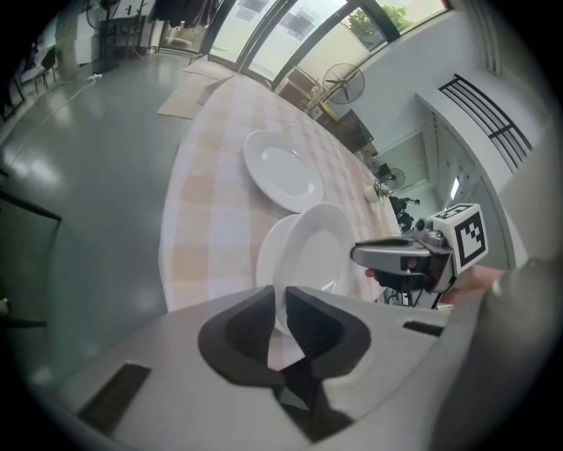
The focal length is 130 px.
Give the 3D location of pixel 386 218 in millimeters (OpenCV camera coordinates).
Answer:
(551, -25, 568)

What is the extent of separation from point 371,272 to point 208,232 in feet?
0.801

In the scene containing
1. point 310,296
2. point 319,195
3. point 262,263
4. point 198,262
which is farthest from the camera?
point 319,195

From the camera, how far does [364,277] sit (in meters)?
0.261

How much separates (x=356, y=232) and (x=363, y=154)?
354.4cm

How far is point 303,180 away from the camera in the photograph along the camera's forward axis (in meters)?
0.227

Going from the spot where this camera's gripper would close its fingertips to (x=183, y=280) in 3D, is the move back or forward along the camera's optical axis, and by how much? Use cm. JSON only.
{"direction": "back", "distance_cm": 2.0}

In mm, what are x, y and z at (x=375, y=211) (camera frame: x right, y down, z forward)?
(382, -44, 458)

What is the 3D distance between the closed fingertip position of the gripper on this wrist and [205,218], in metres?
0.098

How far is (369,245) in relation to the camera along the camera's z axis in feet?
0.590

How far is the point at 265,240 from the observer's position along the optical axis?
0.134 meters

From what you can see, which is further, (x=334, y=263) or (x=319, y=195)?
(x=319, y=195)

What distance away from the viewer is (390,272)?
138 millimetres

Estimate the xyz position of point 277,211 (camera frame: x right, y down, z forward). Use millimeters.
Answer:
(-2, -14, 170)

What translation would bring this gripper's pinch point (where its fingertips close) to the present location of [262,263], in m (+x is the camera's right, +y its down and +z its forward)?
(-0.024, -0.013, 0.016)

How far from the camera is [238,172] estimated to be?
154mm

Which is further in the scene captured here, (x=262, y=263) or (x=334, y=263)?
(x=334, y=263)

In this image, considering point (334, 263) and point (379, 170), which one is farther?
point (379, 170)

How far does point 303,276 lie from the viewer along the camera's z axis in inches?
5.07

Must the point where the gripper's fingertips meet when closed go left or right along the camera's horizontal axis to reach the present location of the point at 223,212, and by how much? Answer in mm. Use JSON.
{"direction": "left", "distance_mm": 65}

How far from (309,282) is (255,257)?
0.206 ft

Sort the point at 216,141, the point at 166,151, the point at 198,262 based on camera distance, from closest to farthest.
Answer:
the point at 198,262 < the point at 216,141 < the point at 166,151

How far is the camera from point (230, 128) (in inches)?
6.59

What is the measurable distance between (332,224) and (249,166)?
123 millimetres

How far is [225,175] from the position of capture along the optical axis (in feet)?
0.467

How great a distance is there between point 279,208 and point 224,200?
0.232 ft

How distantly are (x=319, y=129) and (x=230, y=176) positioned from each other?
419 millimetres
